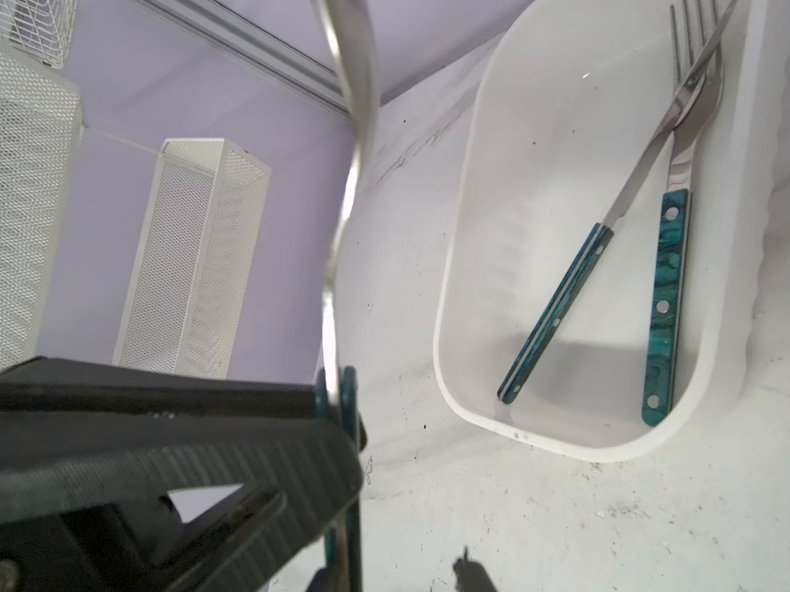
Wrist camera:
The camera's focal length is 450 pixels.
(1) To drag the white oval plastic tray at pixel x=580, y=75 away from the centre of the photo, which way should it be pulled, left or right?
(1) right (2) left
Solution: 1
(2) Suppose the white oval plastic tray at pixel x=580, y=75 and a cup placed at the exact middle of the image trade positions. Which way does the cup travel, left or right?
(1) right (2) left
Solution: 1
